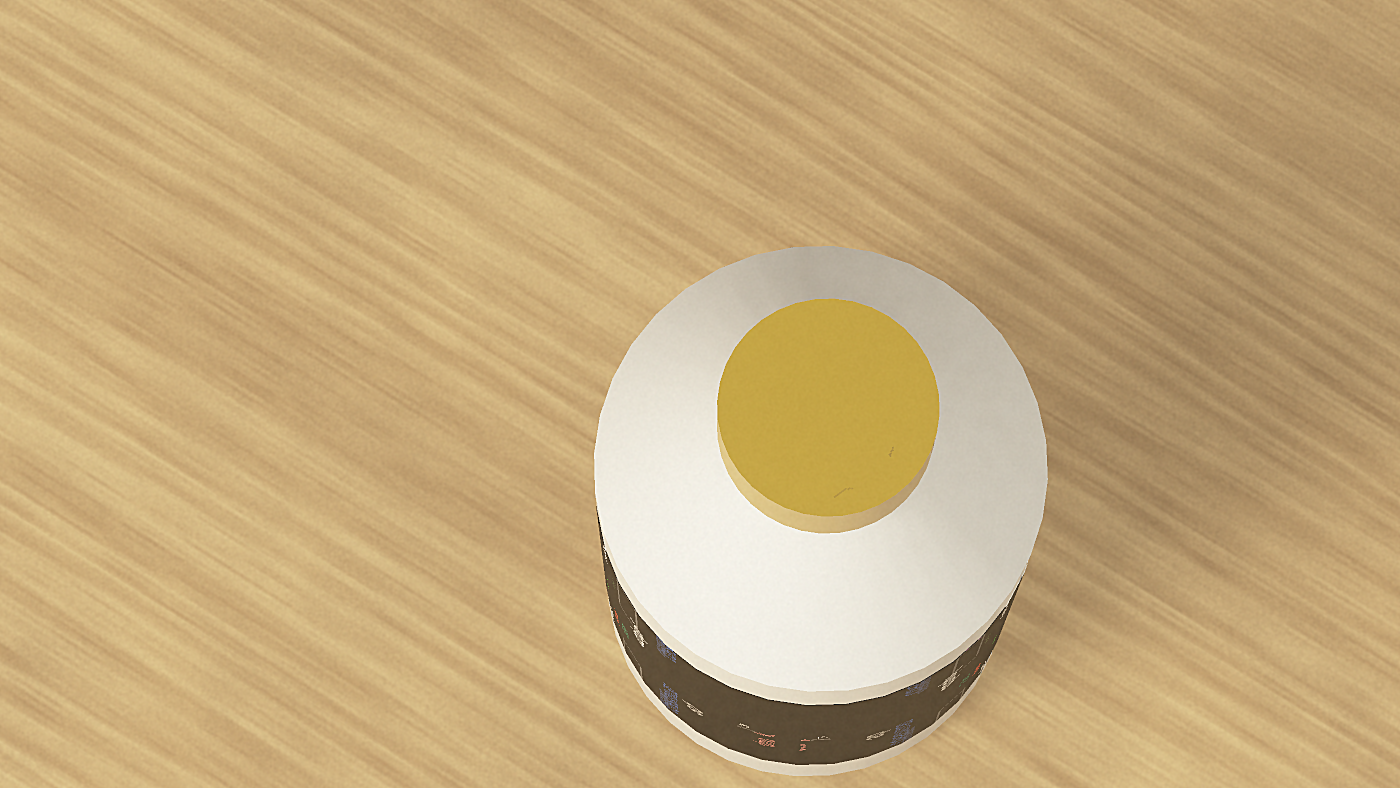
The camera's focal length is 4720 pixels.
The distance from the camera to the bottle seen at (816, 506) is 63.2cm.
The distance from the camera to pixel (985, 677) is 76.8cm.
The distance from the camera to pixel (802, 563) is 65.3cm.
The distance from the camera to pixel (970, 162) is 78.5cm.
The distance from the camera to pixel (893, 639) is 66.5cm.
